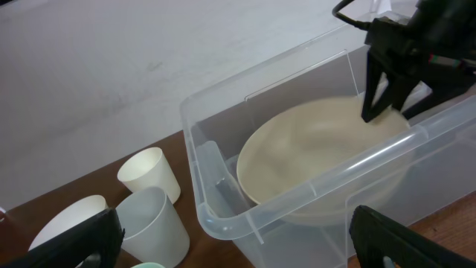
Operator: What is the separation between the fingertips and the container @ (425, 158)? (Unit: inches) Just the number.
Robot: 7.6
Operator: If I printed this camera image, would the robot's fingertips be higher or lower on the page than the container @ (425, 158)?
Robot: lower
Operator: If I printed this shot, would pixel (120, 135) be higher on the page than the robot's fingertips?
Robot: yes
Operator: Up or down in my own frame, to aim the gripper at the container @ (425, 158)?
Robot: down
